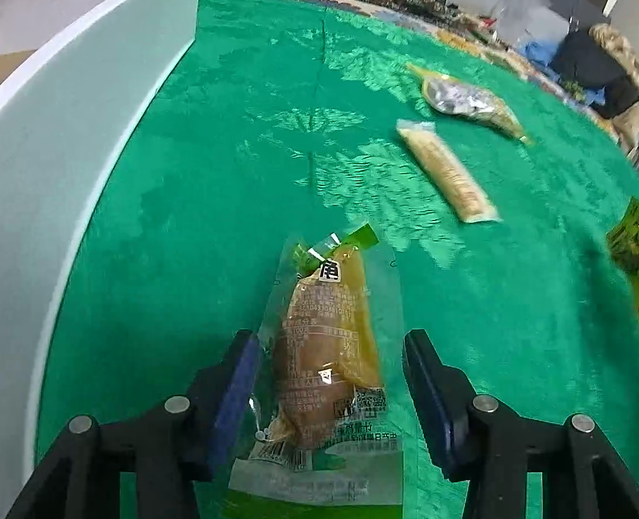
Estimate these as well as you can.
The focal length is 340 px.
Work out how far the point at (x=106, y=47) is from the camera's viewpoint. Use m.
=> 0.132 metres
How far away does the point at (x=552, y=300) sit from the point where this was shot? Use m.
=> 0.218 metres
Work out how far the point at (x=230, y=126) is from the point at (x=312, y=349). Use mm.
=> 182 millimetres
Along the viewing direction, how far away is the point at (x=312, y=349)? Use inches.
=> 4.6 inches
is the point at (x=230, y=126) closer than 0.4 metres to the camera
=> yes
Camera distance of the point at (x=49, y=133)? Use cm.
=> 10.8 centimetres
